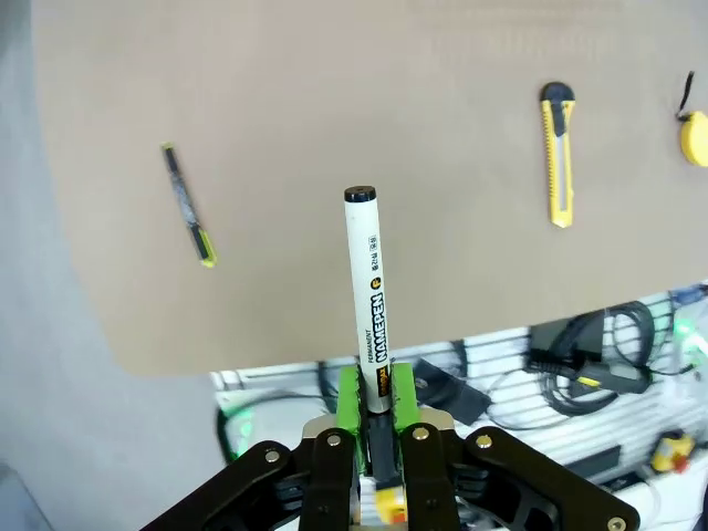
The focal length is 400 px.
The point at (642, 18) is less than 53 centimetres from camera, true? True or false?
true

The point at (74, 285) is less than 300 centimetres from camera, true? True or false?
true

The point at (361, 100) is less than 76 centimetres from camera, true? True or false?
true

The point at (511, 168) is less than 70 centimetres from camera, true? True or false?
true

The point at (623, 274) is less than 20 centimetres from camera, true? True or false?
false

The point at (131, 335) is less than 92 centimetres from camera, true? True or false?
true

